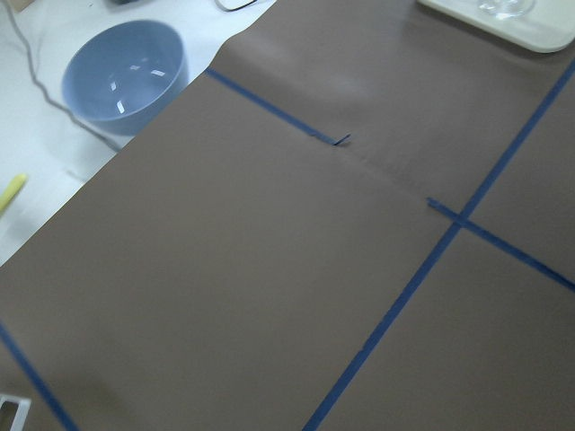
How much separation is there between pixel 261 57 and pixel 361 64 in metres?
0.139

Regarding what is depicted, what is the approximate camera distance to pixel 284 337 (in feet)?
1.361

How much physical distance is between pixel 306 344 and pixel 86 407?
230 mm

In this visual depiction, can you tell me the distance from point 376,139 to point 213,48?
32.6cm

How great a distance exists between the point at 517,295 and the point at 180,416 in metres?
0.341

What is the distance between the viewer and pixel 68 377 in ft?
1.422

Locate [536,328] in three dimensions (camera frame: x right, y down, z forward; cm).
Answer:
(22.8, 10.1, 38.1)

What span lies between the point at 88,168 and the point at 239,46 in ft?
0.912

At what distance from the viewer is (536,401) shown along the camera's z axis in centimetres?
35.7

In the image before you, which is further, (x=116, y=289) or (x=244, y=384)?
(x=116, y=289)

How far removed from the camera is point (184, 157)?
53.0 centimetres

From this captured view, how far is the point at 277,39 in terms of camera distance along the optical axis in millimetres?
592

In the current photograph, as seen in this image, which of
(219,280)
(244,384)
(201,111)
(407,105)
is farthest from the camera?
(201,111)

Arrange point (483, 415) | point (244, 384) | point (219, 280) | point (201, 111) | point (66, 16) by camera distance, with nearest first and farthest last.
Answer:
point (483, 415)
point (244, 384)
point (219, 280)
point (201, 111)
point (66, 16)

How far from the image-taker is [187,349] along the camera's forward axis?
1.396 feet

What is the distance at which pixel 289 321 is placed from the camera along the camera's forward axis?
1.379 ft

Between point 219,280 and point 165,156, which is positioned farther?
point 165,156

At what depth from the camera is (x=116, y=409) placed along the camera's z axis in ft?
1.351

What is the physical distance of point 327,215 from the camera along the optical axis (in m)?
0.463

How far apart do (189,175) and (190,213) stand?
53mm

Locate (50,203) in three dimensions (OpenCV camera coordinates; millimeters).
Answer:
(-333, -21, 587)

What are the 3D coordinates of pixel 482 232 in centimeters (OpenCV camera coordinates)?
(19.9, 1.4, 42.8)
